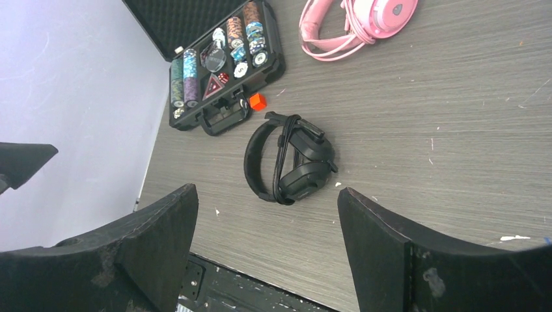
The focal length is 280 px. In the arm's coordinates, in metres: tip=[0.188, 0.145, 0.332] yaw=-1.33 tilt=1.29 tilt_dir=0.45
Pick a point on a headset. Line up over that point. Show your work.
Headset: pixel (293, 185)
Going straight down, the gripper lands at: (401, 236)
Gap right in the image ≈ -0.136 m
Gap up in the image ≈ 0.082 m
Image right, in the arm's axes = (cos(yaw), sin(yaw)) = (cos(-1.33), sin(-1.33)) = (0.238, -0.971)
Image up, in the arm's axes = (-sin(yaw), cos(yaw)) = (0.971, 0.238)
Move = gap right · image right + gap up · image up = -0.136 · (0.238, -0.971) + 0.082 · (0.971, 0.238) = (0.047, 0.152) m
Goal = tip + move = (0.188, 0.145) + (0.047, 0.152) = (0.235, 0.297) m
Length of the move = √(0.047² + 0.152²) = 0.159 m
Lined up before the move (within 0.02 m)? 0.159 ≥ 0.02, so no
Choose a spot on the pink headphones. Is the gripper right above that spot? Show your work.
Pink headphones: pixel (376, 17)
Going straight down, the gripper lands at: (401, 236)
Gap right in the image ≈ 0.029 m (as if seen from straight overhead; perspective puts the point's pixel left of the landing spot)
Gap up in the image ≈ 0.322 m
Image right, in the arm's axes = (cos(yaw), sin(yaw)) = (cos(-1.33), sin(-1.33)) = (0.238, -0.971)
Image up, in the arm's axes = (-sin(yaw), cos(yaw)) = (0.971, 0.238)
Move = gap right · image right + gap up · image up = 0.029 · (0.238, -0.971) + 0.322 · (0.971, 0.238) = (0.320, 0.048) m
Goal = tip + move = (0.188, 0.145) + (0.320, 0.048) = (0.508, 0.193) m
Length of the move = √(0.320² + 0.048²) = 0.324 m
Lined up (within 0.02 m)? 0.324 ≥ 0.02, so no
